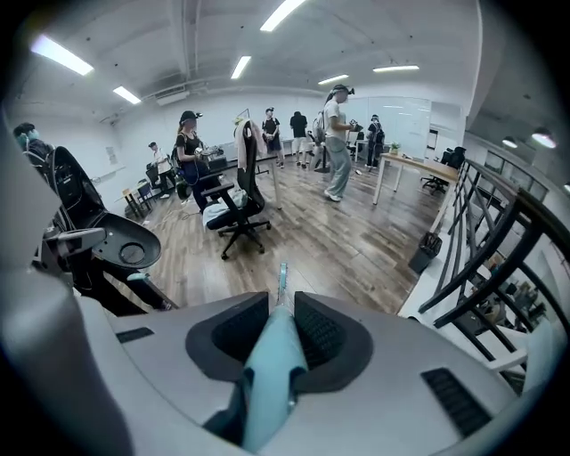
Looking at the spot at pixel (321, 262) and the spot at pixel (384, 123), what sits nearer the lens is the spot at pixel (321, 262).
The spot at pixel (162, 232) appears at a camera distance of 1.86 m.
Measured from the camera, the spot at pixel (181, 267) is 1.26 m away.
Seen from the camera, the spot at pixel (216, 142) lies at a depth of 3.92 m.
